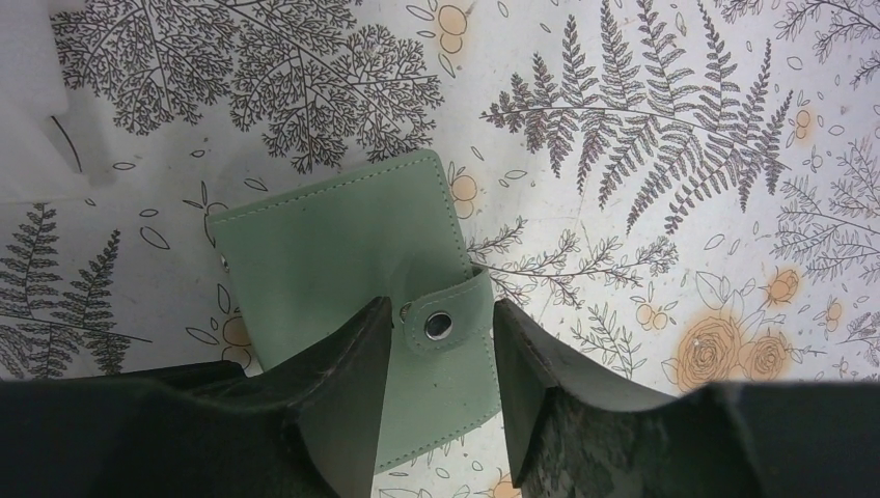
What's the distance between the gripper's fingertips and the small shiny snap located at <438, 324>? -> approximately 0.7 cm
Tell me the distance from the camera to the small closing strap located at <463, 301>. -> approximately 15.5 cm
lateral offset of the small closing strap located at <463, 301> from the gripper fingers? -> 0.7 cm to the right
